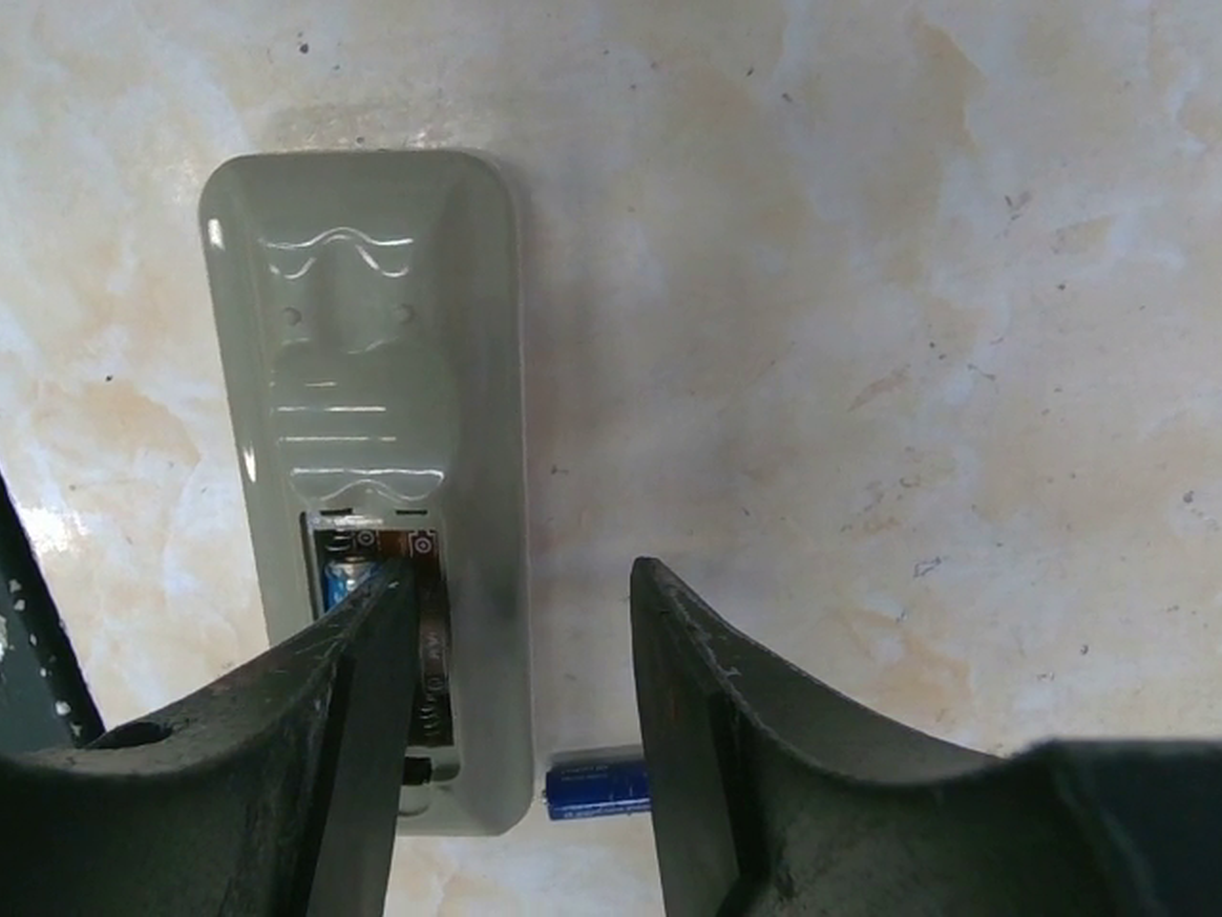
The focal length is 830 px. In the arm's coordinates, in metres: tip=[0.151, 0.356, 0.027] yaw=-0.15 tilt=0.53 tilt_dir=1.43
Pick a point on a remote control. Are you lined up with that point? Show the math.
Remote control: at (367, 383)
Going straight down, the gripper lands at: (524, 578)
Offset right in the image ≈ -0.024 m
Offset up in the image ≈ 0.038 m
Image right, in the arm's axes = (cos(yaw), sin(yaw)) = (cos(-0.15), sin(-0.15)) = (0.989, -0.149)
Image up, in the arm's axes = (-sin(yaw), cos(yaw)) = (0.149, 0.989)
Move = offset right * image right + offset up * image up = -0.024 * (0.989, -0.149) + 0.038 * (0.149, 0.989) = (-0.018, 0.041) m
Target = tip + move = (0.151, 0.356) + (-0.018, 0.041) = (0.133, 0.397) m
Distance to move = sqrt((-0.018)^2 + 0.041^2) = 0.045 m
Lined up (within 0.02 m)? 0.045 >= 0.02, so no
